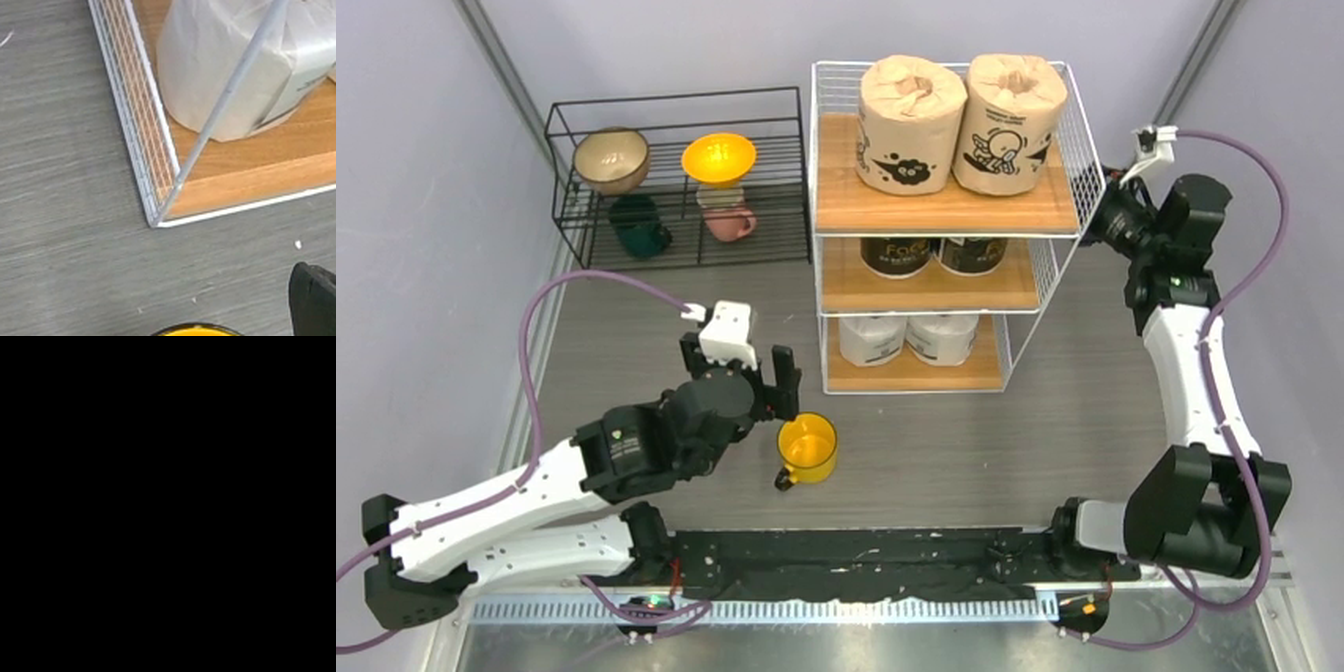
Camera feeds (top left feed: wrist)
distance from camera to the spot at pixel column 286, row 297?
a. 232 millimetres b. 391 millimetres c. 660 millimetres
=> b
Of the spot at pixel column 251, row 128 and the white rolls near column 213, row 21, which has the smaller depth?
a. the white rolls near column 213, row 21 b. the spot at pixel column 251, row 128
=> a
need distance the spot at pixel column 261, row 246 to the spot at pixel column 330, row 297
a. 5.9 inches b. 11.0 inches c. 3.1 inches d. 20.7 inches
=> b
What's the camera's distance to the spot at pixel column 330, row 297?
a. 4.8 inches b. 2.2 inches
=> a
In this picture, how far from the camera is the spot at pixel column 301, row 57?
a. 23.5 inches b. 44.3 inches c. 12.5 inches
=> c
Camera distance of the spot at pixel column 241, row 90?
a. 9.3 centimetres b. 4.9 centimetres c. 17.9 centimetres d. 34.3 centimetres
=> d
